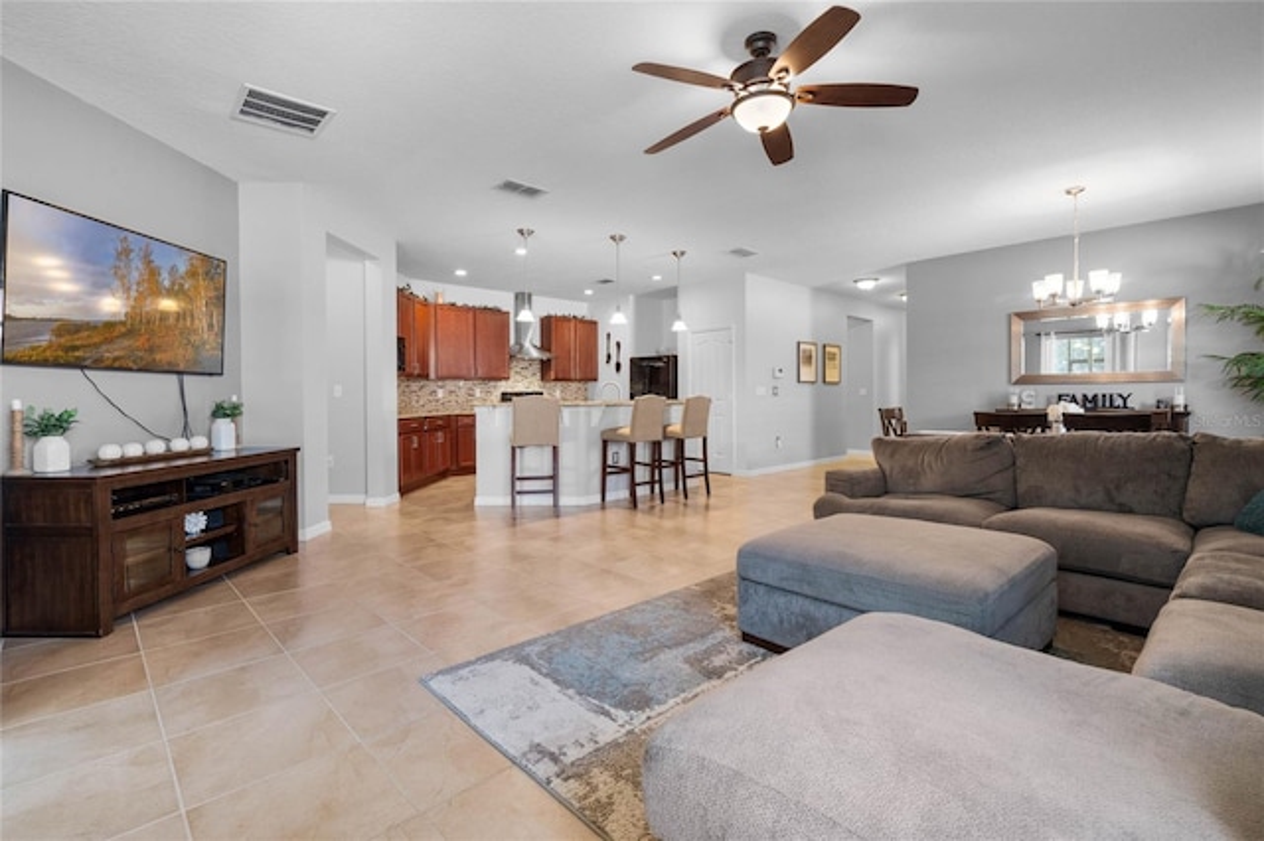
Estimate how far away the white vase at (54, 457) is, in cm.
276.4
